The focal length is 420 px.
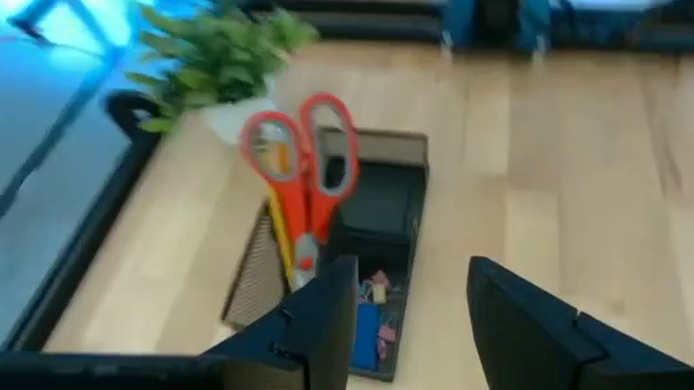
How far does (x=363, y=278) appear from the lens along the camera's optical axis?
0.359 meters

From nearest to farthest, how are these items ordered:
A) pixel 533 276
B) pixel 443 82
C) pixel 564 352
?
1. pixel 564 352
2. pixel 533 276
3. pixel 443 82

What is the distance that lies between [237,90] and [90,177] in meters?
1.643

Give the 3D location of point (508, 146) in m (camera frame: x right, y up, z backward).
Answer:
(0.166, 0.050, -0.423)

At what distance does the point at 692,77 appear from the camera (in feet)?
1.457

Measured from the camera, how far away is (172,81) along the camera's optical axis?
0.369 meters

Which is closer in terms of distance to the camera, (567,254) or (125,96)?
(567,254)

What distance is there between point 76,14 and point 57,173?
1218mm

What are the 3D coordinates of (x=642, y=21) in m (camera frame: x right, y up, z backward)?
(0.323, 0.190, -0.441)

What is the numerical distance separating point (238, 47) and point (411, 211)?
0.682 feet

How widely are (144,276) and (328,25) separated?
1.218 ft

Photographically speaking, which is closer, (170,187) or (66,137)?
(170,187)

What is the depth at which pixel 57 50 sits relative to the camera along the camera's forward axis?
229.8 cm

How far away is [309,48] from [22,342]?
428 millimetres

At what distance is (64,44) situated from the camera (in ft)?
7.600

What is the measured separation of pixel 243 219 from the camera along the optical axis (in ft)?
1.381

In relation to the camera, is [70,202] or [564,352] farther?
[70,202]

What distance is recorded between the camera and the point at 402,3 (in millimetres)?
553

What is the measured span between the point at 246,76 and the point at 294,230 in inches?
5.99

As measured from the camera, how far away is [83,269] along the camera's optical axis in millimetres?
406

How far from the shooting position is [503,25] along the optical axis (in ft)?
1.563

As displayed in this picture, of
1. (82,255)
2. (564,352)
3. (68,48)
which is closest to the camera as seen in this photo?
(564,352)

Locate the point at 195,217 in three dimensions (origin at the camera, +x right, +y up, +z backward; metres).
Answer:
(-0.150, -0.023, -0.429)
